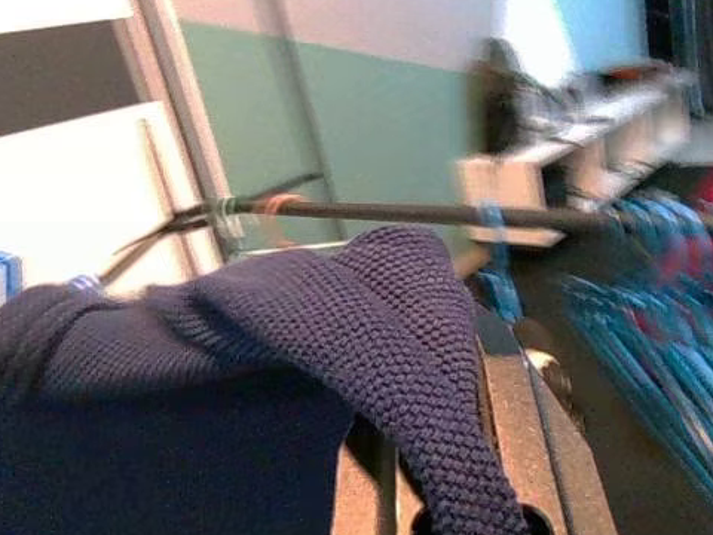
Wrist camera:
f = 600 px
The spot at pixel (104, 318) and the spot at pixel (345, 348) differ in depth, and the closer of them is the spot at pixel (345, 348).
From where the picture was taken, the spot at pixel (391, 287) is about 3.2 inches away.
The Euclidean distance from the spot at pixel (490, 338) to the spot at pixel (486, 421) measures 0.6 inches.
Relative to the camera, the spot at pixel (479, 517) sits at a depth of 2.5 inches.
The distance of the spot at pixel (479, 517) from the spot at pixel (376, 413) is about 0.6 inches.
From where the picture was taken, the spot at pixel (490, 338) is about 3.3 inches away.
